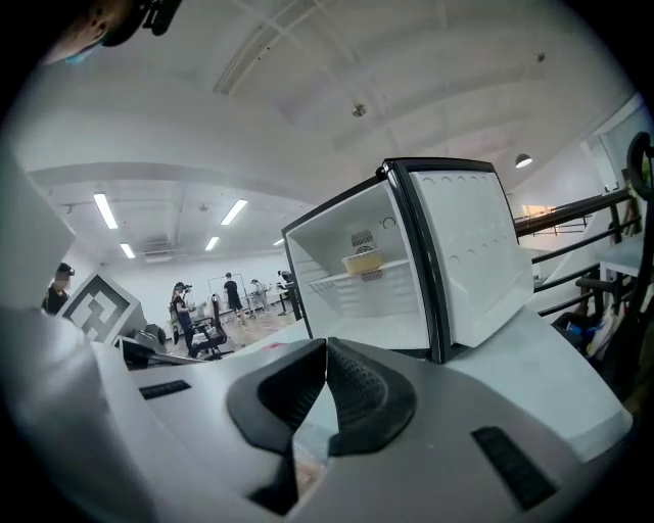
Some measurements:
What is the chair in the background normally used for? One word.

Sitting

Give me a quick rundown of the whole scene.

A wide fisheye view from a gripper shows a bright white room with long ceiling lights. A small white cabinet with black trim stands open on a white surface ahead. Several people in dark clothes are in the background on the left, and there are dark railings on the right.

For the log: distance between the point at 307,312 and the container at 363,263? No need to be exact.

They're about 27 centimetres apart.

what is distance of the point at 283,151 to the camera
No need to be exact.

It's roughly 168 centimetres from the lens.

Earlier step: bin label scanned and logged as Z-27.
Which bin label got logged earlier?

The logged bin label was Z-27.

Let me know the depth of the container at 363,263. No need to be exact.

39 centimetres, roughly.

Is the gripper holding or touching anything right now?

No, there's nothing between its black fingertips.

